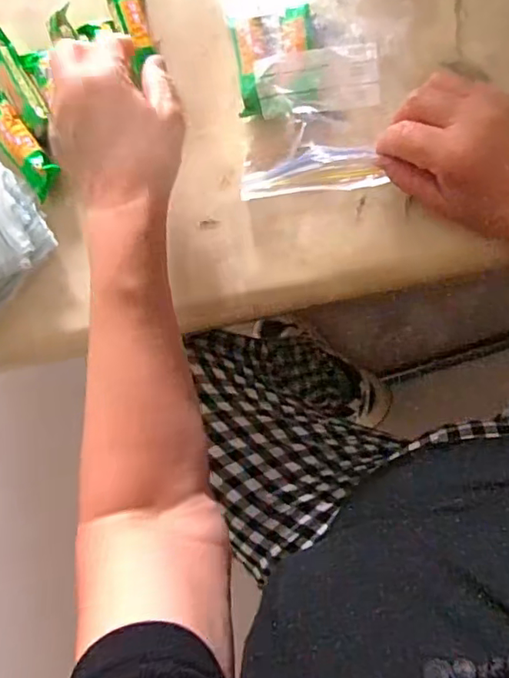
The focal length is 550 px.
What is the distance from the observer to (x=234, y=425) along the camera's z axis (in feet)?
1.528

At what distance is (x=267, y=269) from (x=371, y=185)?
0.313 ft

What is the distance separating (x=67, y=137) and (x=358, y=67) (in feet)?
0.644

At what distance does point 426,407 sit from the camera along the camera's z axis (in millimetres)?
797

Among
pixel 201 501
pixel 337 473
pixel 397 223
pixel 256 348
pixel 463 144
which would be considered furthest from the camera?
pixel 256 348

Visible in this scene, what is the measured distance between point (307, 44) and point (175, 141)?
0.121 m

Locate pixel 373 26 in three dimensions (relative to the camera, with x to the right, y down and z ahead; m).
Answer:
(0.079, -0.209, 0.360)

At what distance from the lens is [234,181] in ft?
1.348

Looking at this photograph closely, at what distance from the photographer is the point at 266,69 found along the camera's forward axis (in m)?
0.381

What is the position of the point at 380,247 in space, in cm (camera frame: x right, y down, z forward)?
(9.1, -6.6, 39.3)

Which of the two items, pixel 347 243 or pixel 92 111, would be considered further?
pixel 347 243

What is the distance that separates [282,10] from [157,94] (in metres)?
0.115

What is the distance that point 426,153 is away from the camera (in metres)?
0.324

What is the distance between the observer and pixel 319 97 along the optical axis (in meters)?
0.380

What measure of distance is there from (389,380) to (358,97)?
499 millimetres

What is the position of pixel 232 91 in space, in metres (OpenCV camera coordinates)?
(-0.016, -0.184, 0.409)

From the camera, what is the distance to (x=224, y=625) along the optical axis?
31.3cm

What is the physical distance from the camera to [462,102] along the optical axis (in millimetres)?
318

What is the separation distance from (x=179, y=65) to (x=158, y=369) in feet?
0.774

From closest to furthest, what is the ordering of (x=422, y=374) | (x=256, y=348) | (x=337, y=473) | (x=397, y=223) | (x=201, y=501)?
(x=201, y=501), (x=397, y=223), (x=337, y=473), (x=256, y=348), (x=422, y=374)

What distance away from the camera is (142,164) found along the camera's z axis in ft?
1.083

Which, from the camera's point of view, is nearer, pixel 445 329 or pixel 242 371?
pixel 242 371
